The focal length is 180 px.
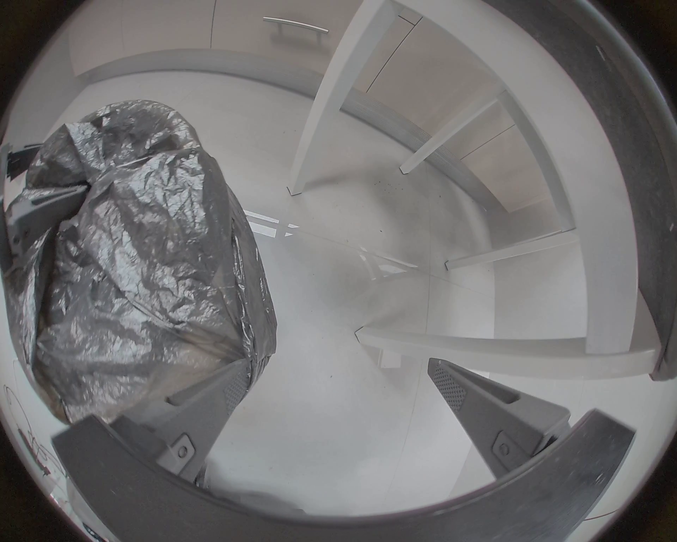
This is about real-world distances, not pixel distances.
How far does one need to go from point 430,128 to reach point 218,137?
576 millimetres

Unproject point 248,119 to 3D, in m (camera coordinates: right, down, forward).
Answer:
(-0.226, -0.381, 0.346)

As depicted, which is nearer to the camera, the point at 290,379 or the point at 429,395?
the point at 290,379

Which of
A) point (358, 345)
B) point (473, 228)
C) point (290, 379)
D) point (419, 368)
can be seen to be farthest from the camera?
point (473, 228)

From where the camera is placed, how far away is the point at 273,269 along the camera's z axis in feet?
1.059

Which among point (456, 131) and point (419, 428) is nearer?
point (456, 131)

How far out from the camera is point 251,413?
256mm

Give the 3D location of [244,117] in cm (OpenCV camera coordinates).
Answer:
(-23.8, -38.6, 34.3)

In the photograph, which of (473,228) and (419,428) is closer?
(419,428)

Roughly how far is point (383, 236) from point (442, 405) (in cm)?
54.3

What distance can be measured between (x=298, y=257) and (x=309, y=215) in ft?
0.308

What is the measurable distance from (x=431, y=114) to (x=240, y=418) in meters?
0.841

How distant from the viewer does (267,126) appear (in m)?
0.364

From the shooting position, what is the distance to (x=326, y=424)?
30.7 cm

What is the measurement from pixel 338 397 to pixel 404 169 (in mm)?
641

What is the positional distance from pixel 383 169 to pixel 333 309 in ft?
1.386

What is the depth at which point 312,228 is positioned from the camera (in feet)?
1.207

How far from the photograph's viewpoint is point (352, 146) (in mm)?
459

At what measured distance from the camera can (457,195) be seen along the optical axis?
0.646m

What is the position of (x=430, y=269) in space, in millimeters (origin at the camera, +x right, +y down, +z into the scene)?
(263, -3, 491)

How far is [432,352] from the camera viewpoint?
19.3 centimetres

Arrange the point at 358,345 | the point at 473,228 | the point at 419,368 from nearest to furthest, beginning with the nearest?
the point at 358,345, the point at 419,368, the point at 473,228

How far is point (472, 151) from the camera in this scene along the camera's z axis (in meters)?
0.448
